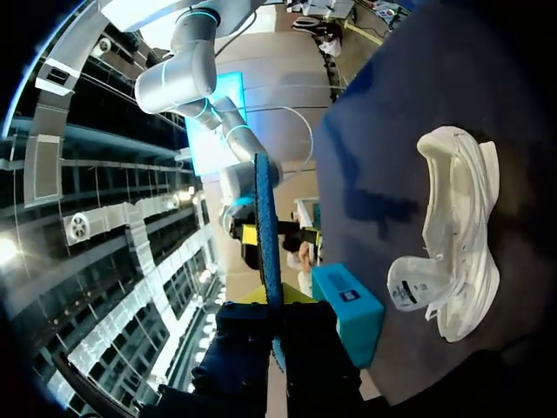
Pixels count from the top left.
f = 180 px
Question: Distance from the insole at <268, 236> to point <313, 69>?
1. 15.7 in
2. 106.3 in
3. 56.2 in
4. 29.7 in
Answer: 2

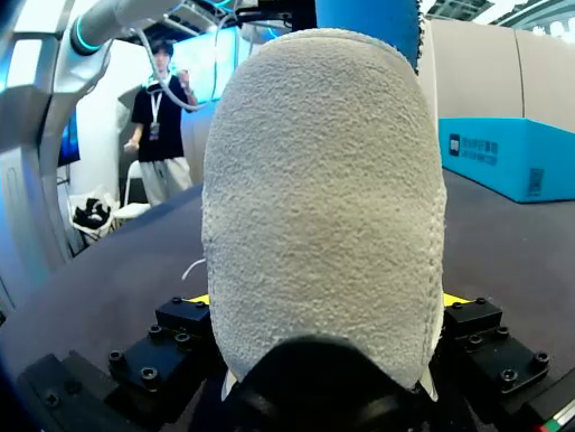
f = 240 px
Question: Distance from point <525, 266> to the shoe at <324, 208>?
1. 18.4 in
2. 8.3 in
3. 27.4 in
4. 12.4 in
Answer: 2

